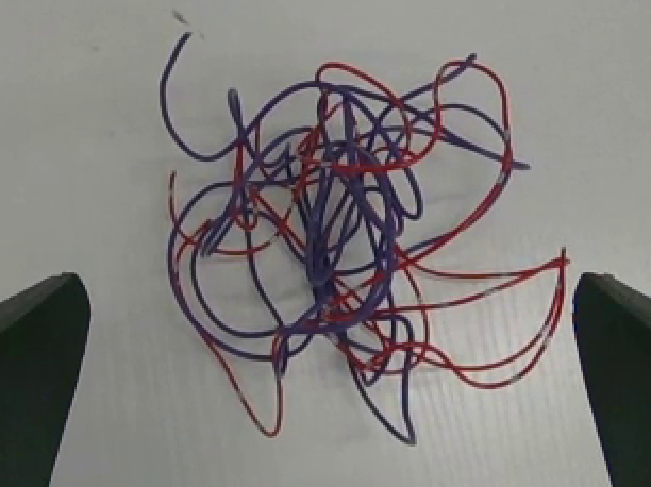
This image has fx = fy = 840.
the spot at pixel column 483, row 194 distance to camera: 30.7 cm
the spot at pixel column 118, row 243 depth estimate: 29.2 cm
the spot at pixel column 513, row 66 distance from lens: 31.6 cm
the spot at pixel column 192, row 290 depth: 29.2 cm
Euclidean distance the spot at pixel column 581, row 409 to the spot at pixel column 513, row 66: 12.9 cm
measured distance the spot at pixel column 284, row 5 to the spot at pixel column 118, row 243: 10.8 cm
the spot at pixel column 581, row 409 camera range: 29.8 cm
